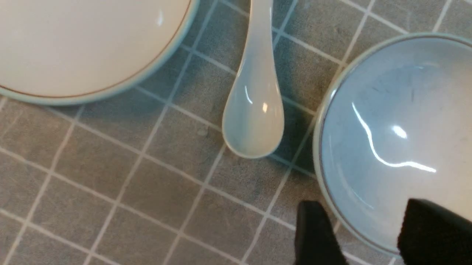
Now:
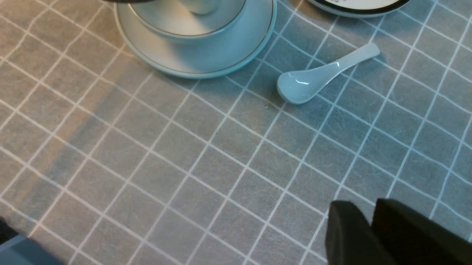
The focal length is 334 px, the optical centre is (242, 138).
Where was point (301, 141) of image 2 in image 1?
[264, 182]
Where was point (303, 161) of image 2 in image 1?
[268, 214]
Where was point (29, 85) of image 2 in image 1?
out of view
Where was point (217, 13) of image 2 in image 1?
out of view
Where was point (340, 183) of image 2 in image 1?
hidden
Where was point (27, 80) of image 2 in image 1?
out of view
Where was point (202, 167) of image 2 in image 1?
[111, 240]
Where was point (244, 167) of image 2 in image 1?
[176, 234]
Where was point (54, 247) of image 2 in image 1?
out of view
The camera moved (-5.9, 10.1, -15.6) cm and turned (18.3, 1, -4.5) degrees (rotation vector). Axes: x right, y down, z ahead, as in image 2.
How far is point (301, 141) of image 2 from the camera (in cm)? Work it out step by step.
Match in image 1: (264, 182)
Lens distortion: small
Without the rotation = (264, 182) rotated by (-18.3, -1, 4.5) degrees = (252, 301)
Disparity in y = 301 - 141 = 160 px
Pixels from centre = 301 - 138 = 163 px
Depth = (focal length * move down - pixels from centre * move ahead) / disparity = (334 * 10.1 - 163 * (-15.6)) / 160 = (3373.4 - (-2542.8)) / 160 = 5916.2 / 160 = 37.0 cm
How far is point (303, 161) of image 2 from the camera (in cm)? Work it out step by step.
Match in image 1: (268, 214)
Lens distortion: small
Without the rotation = (268, 214) rotated by (-18.3, -1, 4.5) degrees = (254, 341)
Disparity in y = 341 - 161 = 180 px
Pixels from centre = 341 - 138 = 203 px
Depth = (focal length * move down - pixels from centre * move ahead) / disparity = (334 * 10.1 - 203 * (-15.6)) / 180 = (3373.4 - (-3166.8)) / 180 = 6540.2 / 180 = 36.3 cm
